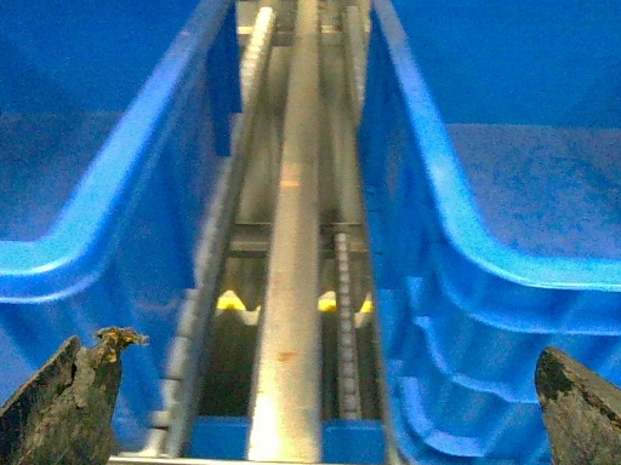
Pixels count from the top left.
Q: Who is nearer to the camera, pixel (163, 101) or pixel (523, 199)?
A: pixel (163, 101)
Q: Who is nearer to the camera, pixel (397, 379) or pixel (432, 305)?
A: pixel (432, 305)
Q: Who is nearer to the camera, pixel (16, 378) or pixel (152, 390)?
A: pixel (16, 378)
Q: Could you tell me how far apart pixel (397, 379) and pixel (16, 378) really are?
A: approximately 0.212 metres
Q: How far from the camera would you say pixel (580, 355) is?
A: approximately 0.195 metres
Q: Tell me the distance between pixel (523, 199) and pixel (163, 101).
A: approximately 0.370 metres
Q: Pixel (432, 305) to pixel (152, 390), how far?
A: approximately 0.175 metres
